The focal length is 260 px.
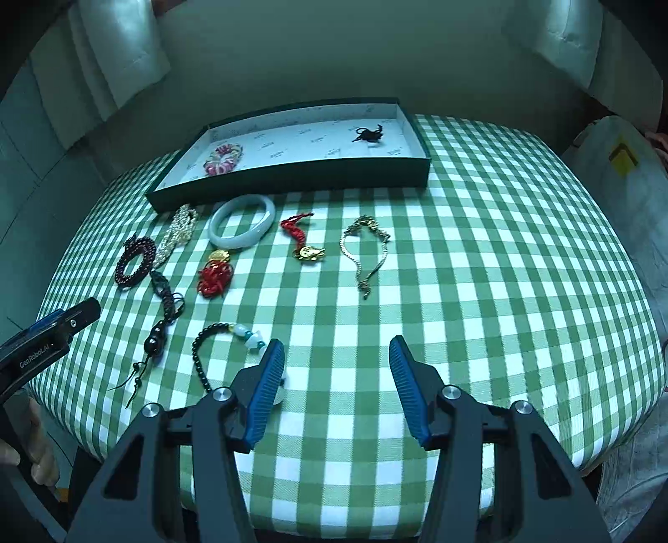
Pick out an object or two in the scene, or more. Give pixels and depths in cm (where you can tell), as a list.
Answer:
- gold chain (368, 255)
- jade bangle (242, 225)
- dark box (292, 178): 23.4 cm
- desk (479, 250): 19.0 cm
- pink bracelet (223, 161)

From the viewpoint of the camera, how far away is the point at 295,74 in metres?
0.361

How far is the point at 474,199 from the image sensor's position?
0.226 m

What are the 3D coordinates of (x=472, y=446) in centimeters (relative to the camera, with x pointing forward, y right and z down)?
(5.1, 3.6, 4.4)

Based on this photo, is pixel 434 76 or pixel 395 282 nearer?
pixel 395 282

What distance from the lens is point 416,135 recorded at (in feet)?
0.820

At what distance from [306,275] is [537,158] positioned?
404mm

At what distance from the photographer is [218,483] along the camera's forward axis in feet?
0.132

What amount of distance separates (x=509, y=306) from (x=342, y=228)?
14.9 cm

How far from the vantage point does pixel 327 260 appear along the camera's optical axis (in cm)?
19.7

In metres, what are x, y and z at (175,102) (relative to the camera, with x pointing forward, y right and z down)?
(0.380, -0.360, -0.399)

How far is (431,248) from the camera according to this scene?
195 mm

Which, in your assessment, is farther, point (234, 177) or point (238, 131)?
point (238, 131)

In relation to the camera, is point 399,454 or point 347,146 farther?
point 347,146

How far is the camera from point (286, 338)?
0.540ft

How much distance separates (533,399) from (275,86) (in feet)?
1.912

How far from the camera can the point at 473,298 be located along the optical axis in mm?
166
